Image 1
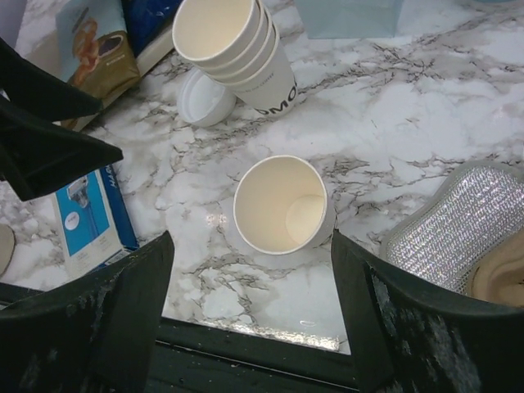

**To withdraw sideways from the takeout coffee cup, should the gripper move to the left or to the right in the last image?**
Right

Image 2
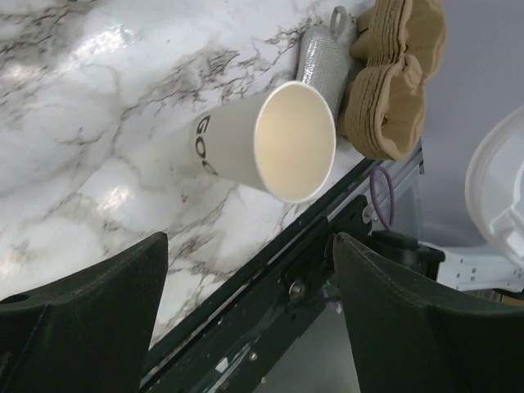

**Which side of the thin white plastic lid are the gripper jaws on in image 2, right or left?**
Left

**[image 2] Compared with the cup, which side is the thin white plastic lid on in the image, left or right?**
Right

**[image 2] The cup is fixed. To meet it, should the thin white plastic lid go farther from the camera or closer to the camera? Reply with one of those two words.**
Farther

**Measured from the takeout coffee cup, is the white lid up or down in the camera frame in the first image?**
Down

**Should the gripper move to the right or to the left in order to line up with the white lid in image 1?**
Left

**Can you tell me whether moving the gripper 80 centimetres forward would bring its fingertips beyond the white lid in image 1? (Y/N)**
Y

